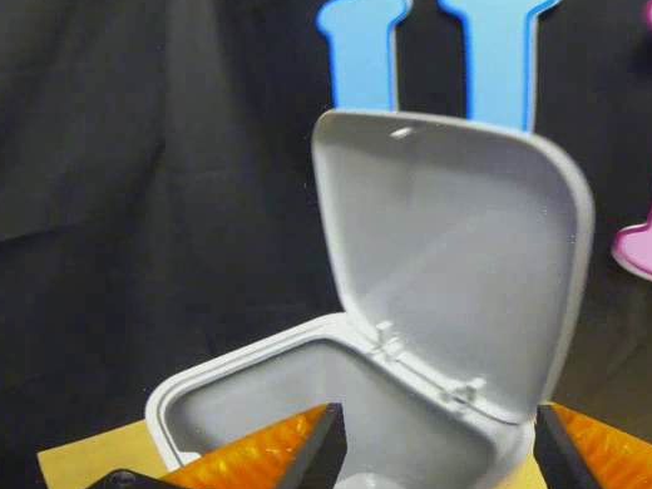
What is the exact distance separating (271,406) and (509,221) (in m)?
0.24

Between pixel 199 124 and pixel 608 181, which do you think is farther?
pixel 199 124

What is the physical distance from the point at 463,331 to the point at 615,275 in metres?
0.24

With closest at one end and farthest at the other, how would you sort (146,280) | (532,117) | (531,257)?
(531,257)
(532,117)
(146,280)

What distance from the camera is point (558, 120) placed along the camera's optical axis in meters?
0.31

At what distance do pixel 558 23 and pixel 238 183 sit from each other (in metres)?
0.49

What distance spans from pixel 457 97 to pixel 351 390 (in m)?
0.34

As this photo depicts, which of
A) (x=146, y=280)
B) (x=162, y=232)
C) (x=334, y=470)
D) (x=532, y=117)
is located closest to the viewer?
(x=334, y=470)

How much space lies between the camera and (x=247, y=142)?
0.59 m

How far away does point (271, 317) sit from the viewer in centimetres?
74.3

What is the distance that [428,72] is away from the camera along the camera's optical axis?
383 millimetres

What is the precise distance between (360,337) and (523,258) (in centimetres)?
15.7

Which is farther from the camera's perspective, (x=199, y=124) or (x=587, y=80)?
(x=199, y=124)

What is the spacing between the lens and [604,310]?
0.34m

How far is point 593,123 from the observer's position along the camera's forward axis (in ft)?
0.92

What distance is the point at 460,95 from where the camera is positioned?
36.7 centimetres

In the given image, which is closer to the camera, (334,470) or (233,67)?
(334,470)

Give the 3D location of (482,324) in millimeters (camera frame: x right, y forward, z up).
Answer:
(77, 185, -46)

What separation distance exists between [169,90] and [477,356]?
0.59m

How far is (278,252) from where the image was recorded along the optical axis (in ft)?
2.09

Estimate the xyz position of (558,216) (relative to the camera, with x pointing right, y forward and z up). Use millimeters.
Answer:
(84, 127, 12)

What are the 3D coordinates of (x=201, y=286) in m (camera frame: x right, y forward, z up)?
(-0.247, 0.748, -0.089)

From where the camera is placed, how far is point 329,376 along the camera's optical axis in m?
0.30
